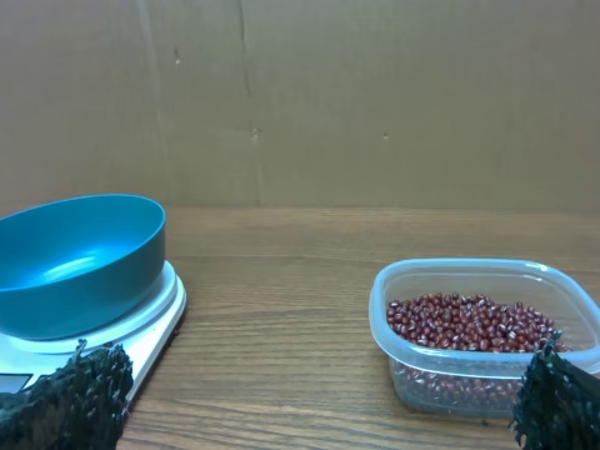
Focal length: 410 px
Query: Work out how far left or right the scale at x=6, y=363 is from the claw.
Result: left: 257 millimetres
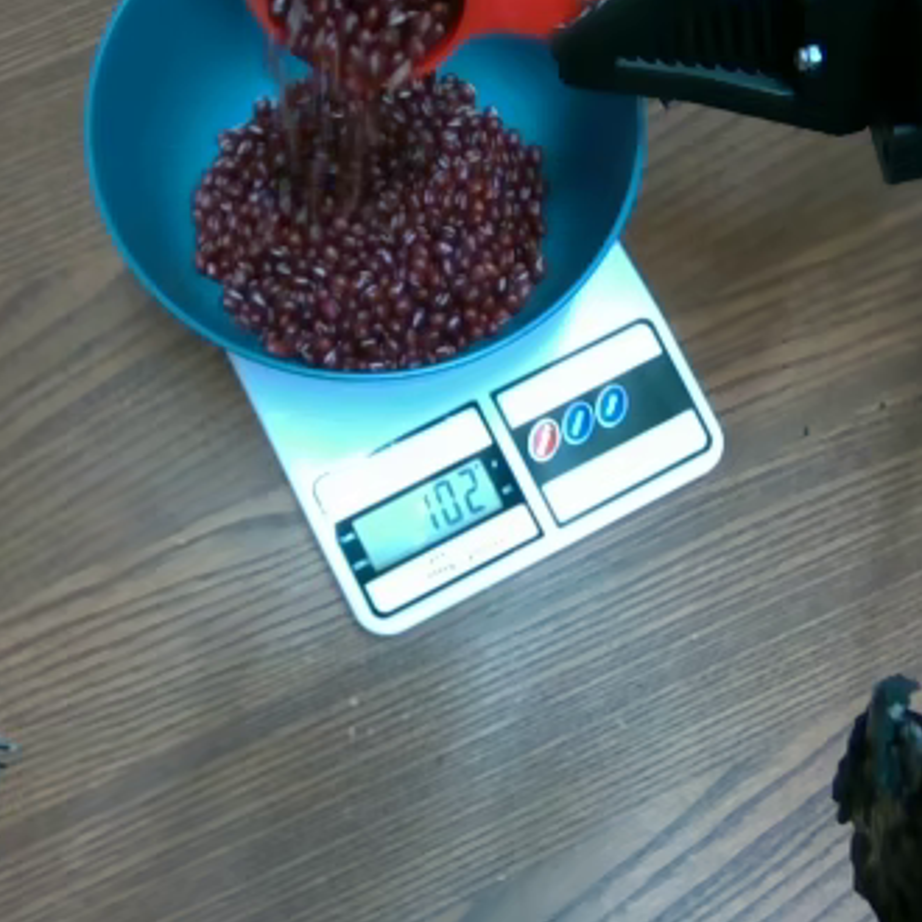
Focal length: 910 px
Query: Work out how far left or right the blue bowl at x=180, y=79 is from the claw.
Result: left: 85 millimetres
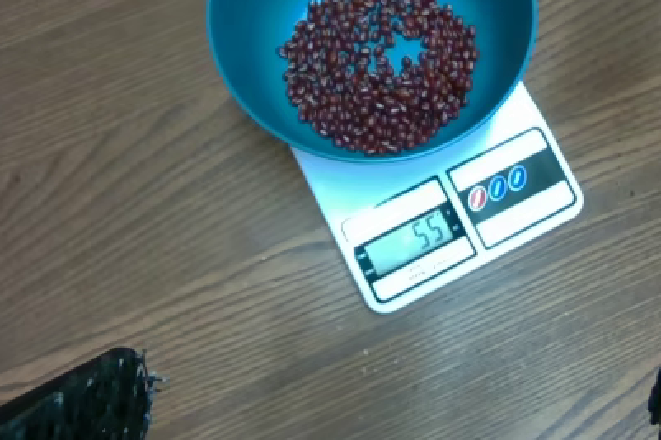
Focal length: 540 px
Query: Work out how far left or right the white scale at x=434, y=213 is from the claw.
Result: right: 16 millimetres
